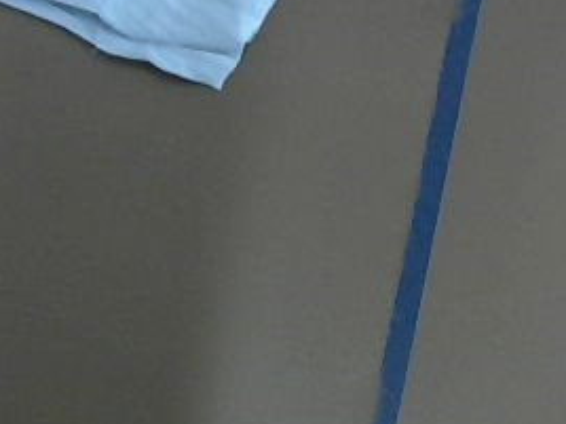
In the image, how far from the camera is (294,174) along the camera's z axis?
367 mm

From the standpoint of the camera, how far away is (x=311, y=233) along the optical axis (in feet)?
1.207

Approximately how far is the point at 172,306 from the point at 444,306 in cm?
10.1

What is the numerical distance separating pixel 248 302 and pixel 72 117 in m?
0.095

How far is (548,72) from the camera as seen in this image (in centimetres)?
36.0

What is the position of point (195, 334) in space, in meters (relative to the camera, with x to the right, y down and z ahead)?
(-0.032, 0.044, 0.372)

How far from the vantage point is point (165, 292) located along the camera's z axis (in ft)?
1.218

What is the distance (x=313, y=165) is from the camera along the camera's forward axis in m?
0.366

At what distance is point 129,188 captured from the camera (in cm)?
36.9

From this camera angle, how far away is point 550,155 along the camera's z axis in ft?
1.189

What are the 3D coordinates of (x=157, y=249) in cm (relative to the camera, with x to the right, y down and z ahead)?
(-4.6, 1.4, 37.0)

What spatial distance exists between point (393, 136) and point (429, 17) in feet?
0.154

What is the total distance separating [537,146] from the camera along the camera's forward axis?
36.3 centimetres

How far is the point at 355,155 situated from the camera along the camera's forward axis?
365 millimetres

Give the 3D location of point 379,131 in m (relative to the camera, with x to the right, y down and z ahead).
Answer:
(0.036, -0.030, 0.364)

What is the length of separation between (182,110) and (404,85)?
0.083m

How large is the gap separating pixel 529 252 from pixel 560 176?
3.1cm

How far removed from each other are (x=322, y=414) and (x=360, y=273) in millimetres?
54
